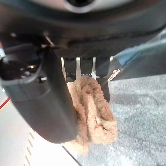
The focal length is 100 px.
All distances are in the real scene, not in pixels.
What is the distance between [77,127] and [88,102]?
0.024 meters

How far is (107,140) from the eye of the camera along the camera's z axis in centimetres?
9.4

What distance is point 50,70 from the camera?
2.17 inches

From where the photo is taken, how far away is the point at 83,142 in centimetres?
9.2

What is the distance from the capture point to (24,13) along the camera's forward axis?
41mm

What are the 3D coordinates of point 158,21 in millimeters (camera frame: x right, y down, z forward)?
(33, -27, 48)

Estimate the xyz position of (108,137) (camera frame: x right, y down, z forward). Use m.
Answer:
(0.023, 0.050, 0.093)

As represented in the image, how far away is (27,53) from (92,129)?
7.8 centimetres

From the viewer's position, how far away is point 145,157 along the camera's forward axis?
0.138 m

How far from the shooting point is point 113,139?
9.5 centimetres

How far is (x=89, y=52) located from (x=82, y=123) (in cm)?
6.1

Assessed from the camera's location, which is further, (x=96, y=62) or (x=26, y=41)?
(x=96, y=62)

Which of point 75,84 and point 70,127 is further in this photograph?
point 75,84

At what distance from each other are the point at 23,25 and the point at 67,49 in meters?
0.025

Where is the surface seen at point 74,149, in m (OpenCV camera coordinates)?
(-0.008, 0.061, 0.093)

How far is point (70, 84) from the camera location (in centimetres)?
11.0

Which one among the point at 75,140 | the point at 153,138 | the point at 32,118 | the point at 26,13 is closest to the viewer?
the point at 26,13

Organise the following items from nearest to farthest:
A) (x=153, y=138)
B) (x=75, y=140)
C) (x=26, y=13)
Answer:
(x=26, y=13) → (x=75, y=140) → (x=153, y=138)

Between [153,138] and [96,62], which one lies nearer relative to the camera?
[96,62]

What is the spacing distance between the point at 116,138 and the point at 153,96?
0.108 meters

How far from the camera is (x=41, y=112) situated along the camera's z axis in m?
0.058

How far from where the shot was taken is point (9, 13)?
1.59 inches
